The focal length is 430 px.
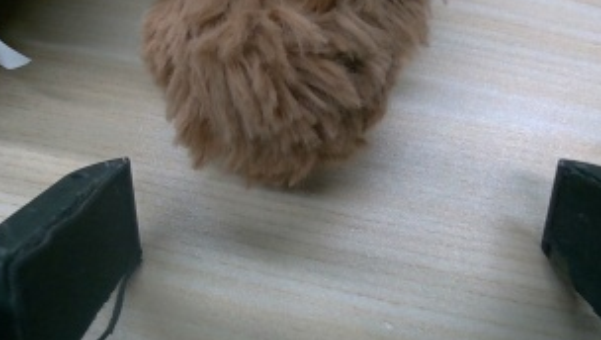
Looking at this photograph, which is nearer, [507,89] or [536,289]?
[536,289]

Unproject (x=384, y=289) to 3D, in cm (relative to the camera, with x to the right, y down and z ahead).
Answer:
(1.8, 2.6, 9.5)

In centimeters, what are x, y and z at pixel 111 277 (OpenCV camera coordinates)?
(-3.3, 1.9, 7.5)

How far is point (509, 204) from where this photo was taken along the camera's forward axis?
103 mm

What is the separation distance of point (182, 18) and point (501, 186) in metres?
0.082

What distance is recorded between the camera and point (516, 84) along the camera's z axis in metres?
0.117

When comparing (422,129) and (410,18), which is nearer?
(410,18)

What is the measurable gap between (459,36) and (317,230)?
0.234 feet

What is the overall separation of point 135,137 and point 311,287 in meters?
0.059

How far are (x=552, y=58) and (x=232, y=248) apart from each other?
0.336 feet

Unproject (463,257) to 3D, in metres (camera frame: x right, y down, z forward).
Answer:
(0.037, 0.020, 0.098)

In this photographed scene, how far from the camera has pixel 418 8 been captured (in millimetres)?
76

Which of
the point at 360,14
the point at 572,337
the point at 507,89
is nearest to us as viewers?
the point at 360,14

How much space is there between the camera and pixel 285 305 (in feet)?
0.307

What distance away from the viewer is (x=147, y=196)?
0.341 ft

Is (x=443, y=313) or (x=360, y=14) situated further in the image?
(x=443, y=313)

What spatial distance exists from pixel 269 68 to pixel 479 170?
6.3 cm

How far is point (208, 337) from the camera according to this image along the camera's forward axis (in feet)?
0.298

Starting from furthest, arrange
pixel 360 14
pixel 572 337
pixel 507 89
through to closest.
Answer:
pixel 507 89
pixel 572 337
pixel 360 14

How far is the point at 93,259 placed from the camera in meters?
0.069

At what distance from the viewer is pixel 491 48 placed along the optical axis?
0.399 ft

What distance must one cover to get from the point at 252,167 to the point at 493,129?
0.066 meters

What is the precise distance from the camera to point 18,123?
0.112 meters
